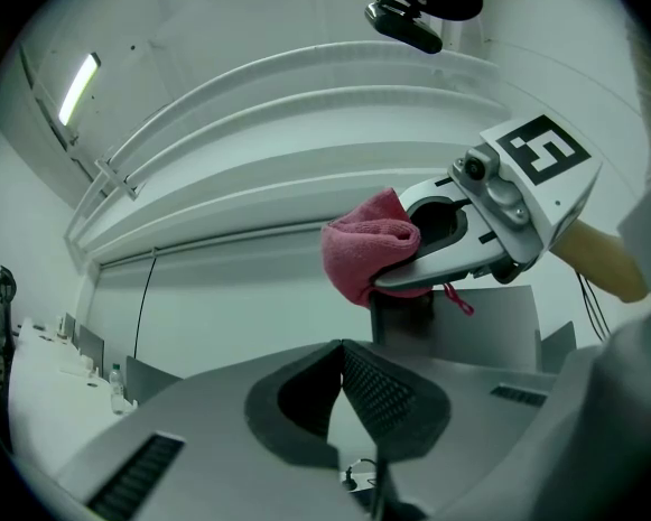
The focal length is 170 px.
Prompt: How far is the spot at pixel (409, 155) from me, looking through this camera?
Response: 71.8 centimetres

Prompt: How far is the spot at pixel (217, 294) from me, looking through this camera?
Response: 85.1 centimetres

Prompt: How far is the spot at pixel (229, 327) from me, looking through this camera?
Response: 76.0 centimetres

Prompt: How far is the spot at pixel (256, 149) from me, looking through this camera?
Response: 72.8 centimetres

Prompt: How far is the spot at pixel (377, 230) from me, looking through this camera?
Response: 11.7 centimetres

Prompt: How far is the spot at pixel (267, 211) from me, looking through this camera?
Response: 83.9 centimetres

